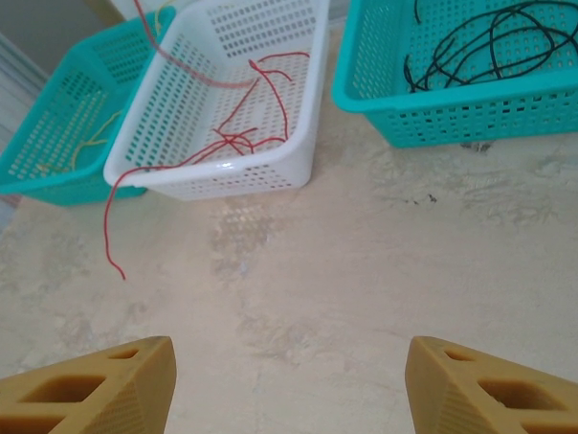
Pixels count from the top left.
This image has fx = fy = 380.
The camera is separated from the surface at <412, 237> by 36.5 centimeters.
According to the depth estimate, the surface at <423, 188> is 38.7 centimeters from the camera.
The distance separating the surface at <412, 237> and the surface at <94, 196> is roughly 47.2 centimeters.
